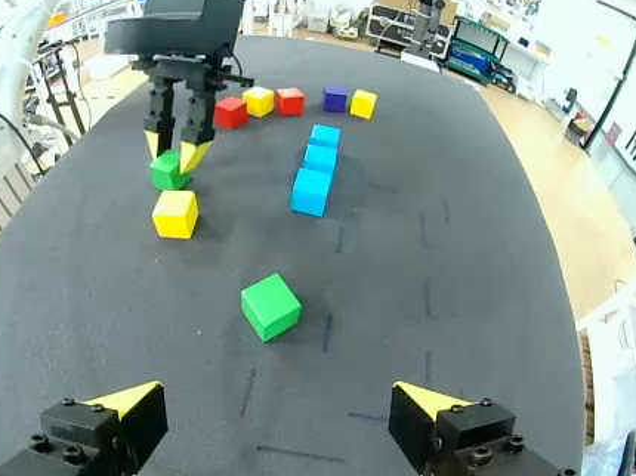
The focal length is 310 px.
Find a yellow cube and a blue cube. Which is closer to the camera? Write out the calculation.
Yellow cube: at (176, 210), depth ≈ 24.1 cm
Blue cube: at (311, 188), depth ≈ 26.6 cm
Comparison: 24.1 < 26.6
Closer: yellow cube
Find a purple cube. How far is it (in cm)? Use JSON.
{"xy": [336, 95], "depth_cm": 37.6}
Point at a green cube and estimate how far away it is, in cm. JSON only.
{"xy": [271, 306], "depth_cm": 20.4}
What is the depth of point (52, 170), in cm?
31.2
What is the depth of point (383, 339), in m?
0.228
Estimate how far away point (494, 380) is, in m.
0.212
